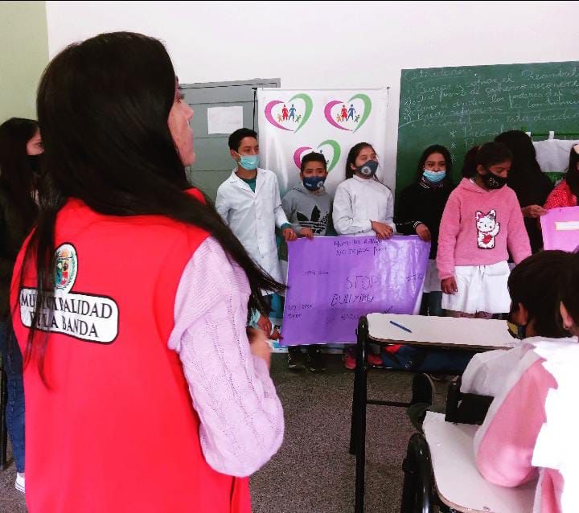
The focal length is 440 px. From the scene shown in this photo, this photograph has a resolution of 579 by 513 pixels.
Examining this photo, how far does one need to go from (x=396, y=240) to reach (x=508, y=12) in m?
1.85

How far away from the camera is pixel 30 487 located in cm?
71

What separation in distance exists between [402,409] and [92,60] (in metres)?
2.49

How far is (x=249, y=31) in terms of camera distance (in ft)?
11.4

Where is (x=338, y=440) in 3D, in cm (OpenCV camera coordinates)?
(26, 95, 226)

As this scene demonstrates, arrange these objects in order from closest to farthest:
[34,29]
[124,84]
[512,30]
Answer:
1. [124,84]
2. [512,30]
3. [34,29]

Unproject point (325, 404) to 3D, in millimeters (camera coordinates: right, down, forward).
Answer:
(215, 888, 2627)

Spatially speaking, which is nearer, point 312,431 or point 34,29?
point 312,431

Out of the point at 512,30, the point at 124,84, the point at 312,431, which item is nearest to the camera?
the point at 124,84

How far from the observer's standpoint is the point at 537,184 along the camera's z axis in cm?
296

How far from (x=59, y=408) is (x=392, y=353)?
1944 millimetres

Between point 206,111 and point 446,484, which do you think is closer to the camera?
point 446,484

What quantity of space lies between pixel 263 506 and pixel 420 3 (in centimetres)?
341

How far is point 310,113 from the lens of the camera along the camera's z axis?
3.32 meters

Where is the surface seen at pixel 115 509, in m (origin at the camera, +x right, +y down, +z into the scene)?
(-0.26, 0.38, 0.65)

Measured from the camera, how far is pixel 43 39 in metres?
3.82

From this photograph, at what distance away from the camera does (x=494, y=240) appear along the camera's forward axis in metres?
2.65

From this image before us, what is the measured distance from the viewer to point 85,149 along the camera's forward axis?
56cm

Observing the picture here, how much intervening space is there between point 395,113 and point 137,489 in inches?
129

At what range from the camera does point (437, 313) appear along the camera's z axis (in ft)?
10.5

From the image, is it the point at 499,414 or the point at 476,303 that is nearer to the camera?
the point at 499,414

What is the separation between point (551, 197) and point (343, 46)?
186 cm

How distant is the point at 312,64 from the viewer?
3.44 meters
